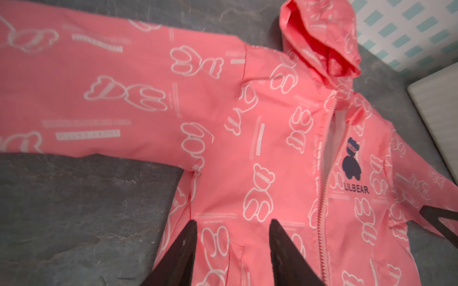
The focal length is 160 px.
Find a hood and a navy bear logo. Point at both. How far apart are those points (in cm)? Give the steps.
Hood: at (317, 23), depth ≈ 26.6 cm
Navy bear logo: at (350, 166), depth ≈ 27.6 cm
Difference in the image plane ≈ 23.3 cm
Depth difference = 27.6 - 26.6 = 1.0 cm
Total distance = √(difference in the image plane² + depth difference²) = √(23.3² + 1.0²) = 23.3 cm
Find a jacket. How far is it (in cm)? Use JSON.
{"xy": [285, 149], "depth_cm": 23.0}
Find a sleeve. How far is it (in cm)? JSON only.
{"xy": [112, 86], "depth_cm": 15.6}
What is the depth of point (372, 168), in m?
0.300
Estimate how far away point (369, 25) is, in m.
0.425
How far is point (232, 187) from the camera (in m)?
0.189
